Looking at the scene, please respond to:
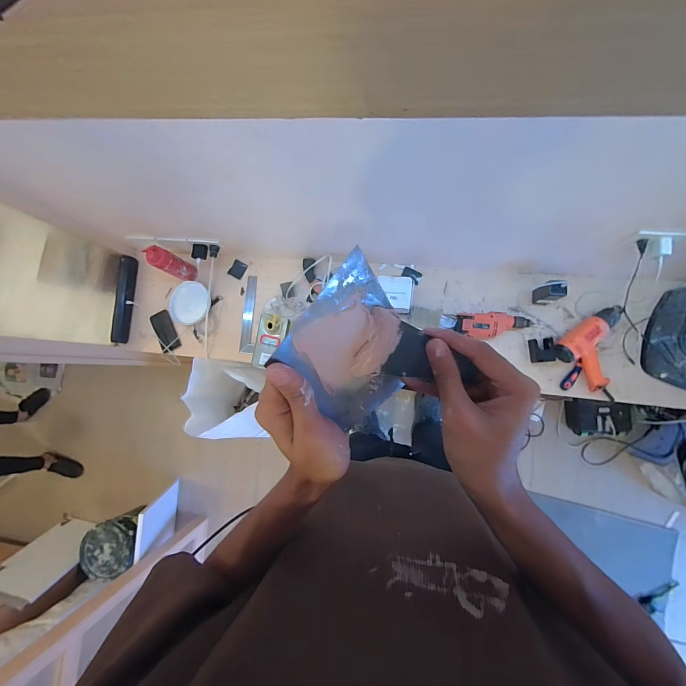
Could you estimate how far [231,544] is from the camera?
32.9cm

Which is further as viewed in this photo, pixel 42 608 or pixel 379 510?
pixel 42 608

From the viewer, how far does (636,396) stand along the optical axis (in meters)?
1.049

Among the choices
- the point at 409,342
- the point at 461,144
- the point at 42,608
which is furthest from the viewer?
the point at 42,608

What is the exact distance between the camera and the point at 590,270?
3.456 feet

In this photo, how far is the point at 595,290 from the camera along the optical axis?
3.521 ft

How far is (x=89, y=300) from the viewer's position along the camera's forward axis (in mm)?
1271

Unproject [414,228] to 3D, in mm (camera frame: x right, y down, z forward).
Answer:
(250, -401, 1140)

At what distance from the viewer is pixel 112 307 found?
4.217 ft

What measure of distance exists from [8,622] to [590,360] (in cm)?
286.4

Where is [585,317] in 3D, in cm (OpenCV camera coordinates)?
(82.1, -8.6, 110.3)

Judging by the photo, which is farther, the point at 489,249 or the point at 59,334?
the point at 59,334

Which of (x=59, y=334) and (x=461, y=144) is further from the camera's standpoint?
(x=59, y=334)

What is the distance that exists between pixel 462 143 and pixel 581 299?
25.58 inches

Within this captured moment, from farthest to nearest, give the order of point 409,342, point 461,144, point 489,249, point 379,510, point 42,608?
point 42,608
point 489,249
point 461,144
point 379,510
point 409,342

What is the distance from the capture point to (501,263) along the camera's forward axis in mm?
1112

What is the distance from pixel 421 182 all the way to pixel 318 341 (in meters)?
1.033

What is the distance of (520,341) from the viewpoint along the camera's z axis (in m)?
1.107

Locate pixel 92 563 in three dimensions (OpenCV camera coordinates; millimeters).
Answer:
(-1404, 1237, 1829)

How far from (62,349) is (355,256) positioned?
1.535 metres

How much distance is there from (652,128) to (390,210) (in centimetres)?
71.0

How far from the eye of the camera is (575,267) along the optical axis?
1068mm

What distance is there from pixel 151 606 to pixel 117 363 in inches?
54.21
